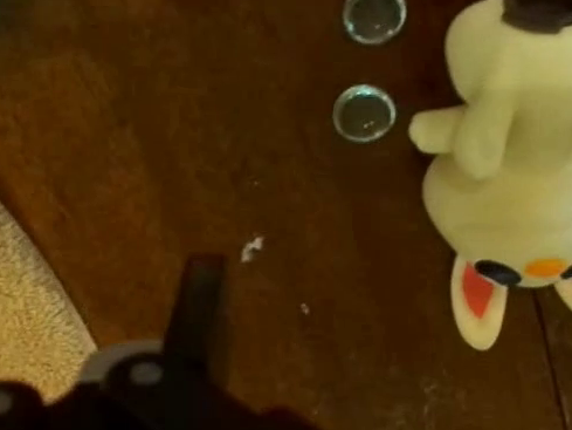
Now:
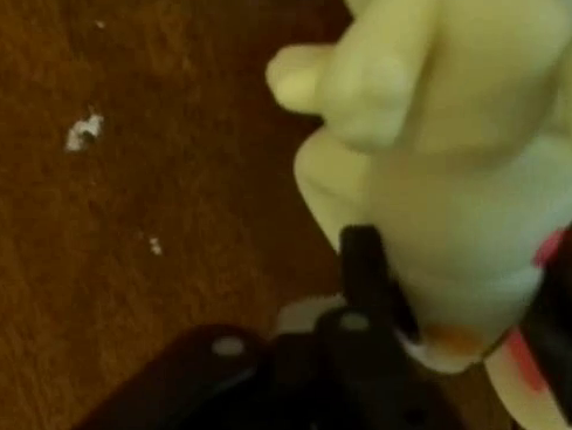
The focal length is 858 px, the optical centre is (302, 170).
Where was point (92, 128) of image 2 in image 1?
[257, 245]
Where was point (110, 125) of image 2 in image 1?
[268, 241]
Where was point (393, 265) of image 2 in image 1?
moved
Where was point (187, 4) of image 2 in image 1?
[309, 160]
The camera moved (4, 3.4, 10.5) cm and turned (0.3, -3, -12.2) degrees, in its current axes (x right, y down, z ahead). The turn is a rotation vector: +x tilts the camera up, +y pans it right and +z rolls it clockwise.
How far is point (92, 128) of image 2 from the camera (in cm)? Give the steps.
Same point in image 1: (257, 245)
Lens distortion: small
Corrected for the turn = (257, 245) rotated by (-0.3, 3, 12.2) degrees = (286, 243)
Disparity in x = 286 − 92 = 194 px
Pixels from centre = 286 − 302 = -16 px
Depth = (focal length × move right − pixels from centre × move ahead) ÷ disparity = (858 × 4 − (-16) × 10.5) ÷ 194 = (3432 − (-168)) ÷ 194 = 3600 ÷ 194 = 18.6 cm
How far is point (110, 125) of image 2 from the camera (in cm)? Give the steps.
Same point in image 1: (268, 241)
Lens distortion: small
Corrected for the turn = (268, 241) rotated by (-0.3, 3, 12.2) degrees = (298, 241)
Disparity in x = 298 − 110 = 188 px
Pixels from centre = 298 − 302 = -4 px
Depth = (focal length × move right − pixels from centre × move ahead) ÷ disparity = (858 × 4 − (-4) × 10.5) ÷ 188 = (3432 − (-42)) ÷ 188 = 3474 ÷ 188 = 18.5 cm
